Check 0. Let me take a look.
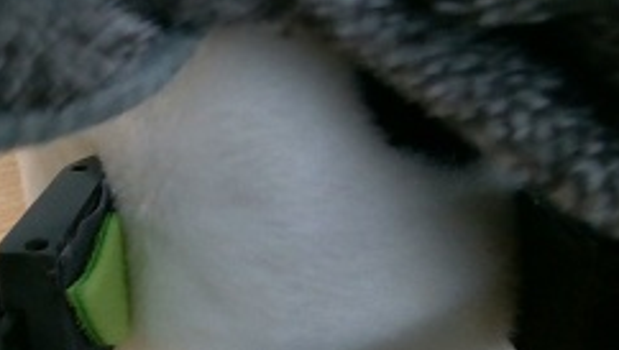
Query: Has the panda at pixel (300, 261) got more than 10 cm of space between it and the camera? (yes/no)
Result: no
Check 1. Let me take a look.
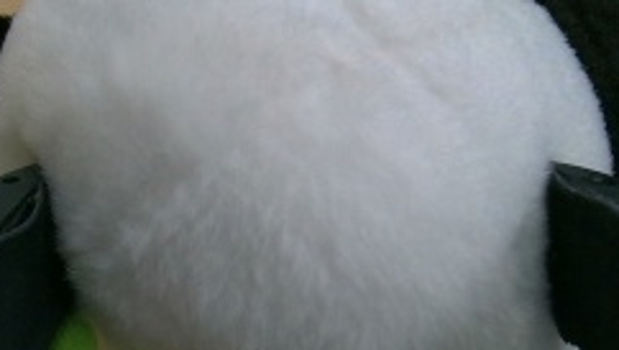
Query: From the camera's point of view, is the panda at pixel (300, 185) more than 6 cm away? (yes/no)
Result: yes
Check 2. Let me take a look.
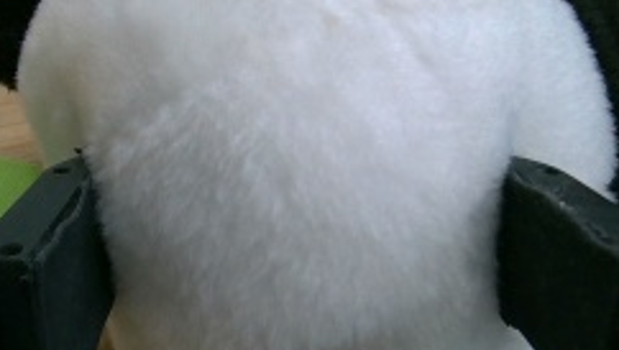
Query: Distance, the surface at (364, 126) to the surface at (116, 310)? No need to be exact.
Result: The vector from the surface at (364, 126) to the surface at (116, 310) has a length of 5 cm.
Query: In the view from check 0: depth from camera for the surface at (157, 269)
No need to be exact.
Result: The distance from the camera to the surface at (157, 269) comes out to 8 cm.
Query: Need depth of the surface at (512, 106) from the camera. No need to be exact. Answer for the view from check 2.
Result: Relative to the camera, the surface at (512, 106) sits at a depth of 10 cm.
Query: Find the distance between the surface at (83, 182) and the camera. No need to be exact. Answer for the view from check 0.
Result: The depth at the surface at (83, 182) is 8 cm.
